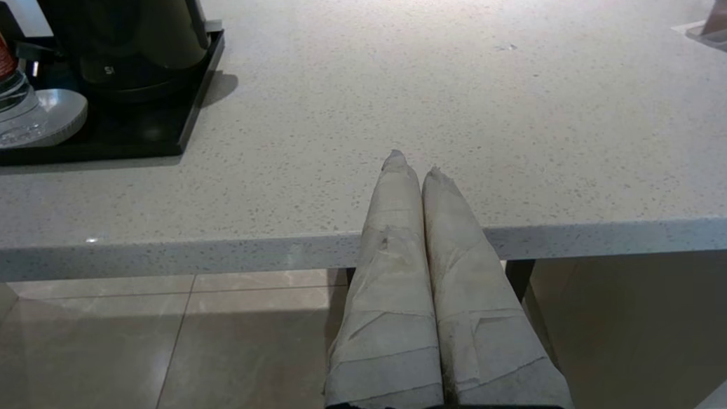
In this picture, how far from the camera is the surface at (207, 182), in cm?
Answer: 37.0 cm
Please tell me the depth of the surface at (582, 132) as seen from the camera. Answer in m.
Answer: 0.407 m
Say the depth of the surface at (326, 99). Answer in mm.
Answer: 452 mm
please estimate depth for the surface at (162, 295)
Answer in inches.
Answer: 50.8 in
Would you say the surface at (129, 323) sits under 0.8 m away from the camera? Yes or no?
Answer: no
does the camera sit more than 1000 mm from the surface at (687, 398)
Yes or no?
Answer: no
